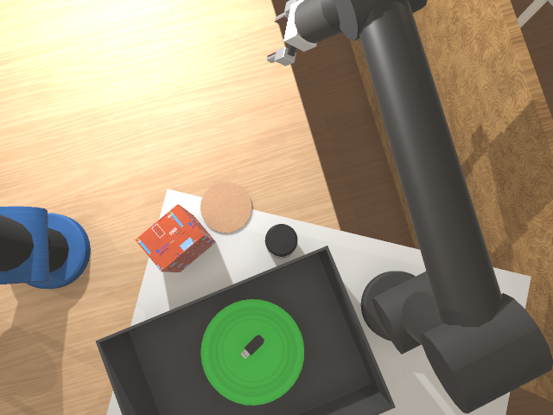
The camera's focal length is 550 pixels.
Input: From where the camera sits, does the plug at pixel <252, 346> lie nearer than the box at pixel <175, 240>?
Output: Nope
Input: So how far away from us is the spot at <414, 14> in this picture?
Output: Around 130.6cm
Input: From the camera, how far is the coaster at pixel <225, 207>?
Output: Around 102.4cm
